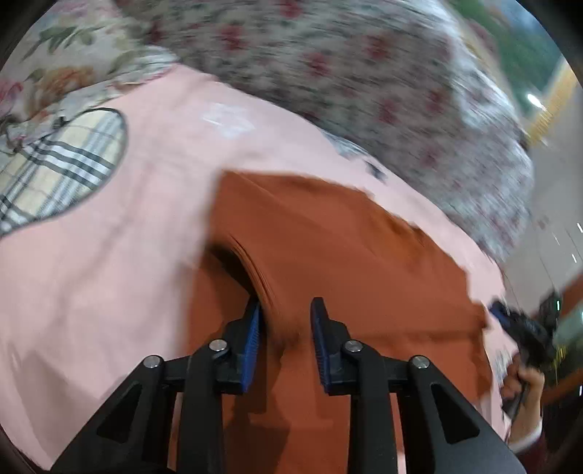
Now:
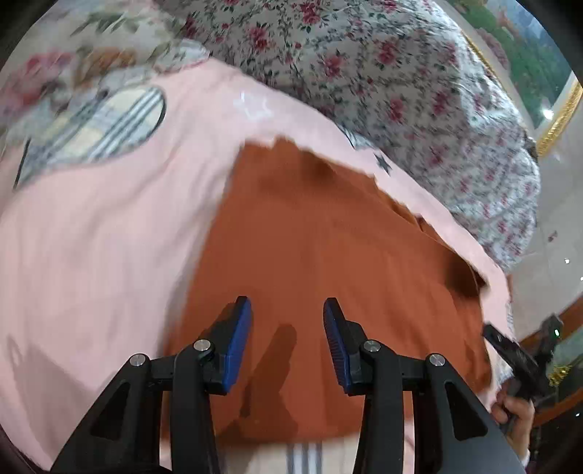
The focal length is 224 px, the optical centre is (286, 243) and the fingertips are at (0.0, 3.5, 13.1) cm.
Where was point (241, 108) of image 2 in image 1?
[214, 124]
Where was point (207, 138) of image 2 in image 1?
[176, 168]
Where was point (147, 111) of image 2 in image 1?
[107, 141]
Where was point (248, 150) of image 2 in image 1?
[226, 177]
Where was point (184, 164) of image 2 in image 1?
[153, 207]
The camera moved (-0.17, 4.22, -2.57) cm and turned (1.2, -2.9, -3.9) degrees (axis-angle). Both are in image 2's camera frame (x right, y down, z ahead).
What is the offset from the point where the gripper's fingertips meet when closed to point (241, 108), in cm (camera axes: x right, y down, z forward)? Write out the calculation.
Match in image 1: (214, 124)
Lens distortion: too large to triangulate
Estimated depth ~ 25.1 cm
Right of the camera ~ -6.0 cm
Down from the camera ~ -17.8 cm
Offset = (right, down, depth) - fingertips = (-6.0, -17.8, 25.1) - (0.0, 3.5, 13.1) = (-6.0, -21.3, 12.0) cm
If I closed now, would that point be between the fingertips? no
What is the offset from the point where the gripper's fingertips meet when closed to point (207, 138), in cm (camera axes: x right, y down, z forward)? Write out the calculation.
Match in image 1: (176, 168)
Lens distortion: too large to triangulate
Estimated depth ~ 20.8 cm
Right of the camera ~ -8.4 cm
Down from the camera ~ -11.1 cm
Offset = (right, down, depth) - fingertips = (-8.4, -11.1, 20.8) - (0.0, 3.5, 13.1) = (-8.4, -14.6, 7.7) cm
If I closed now, would that point be between the fingertips? no
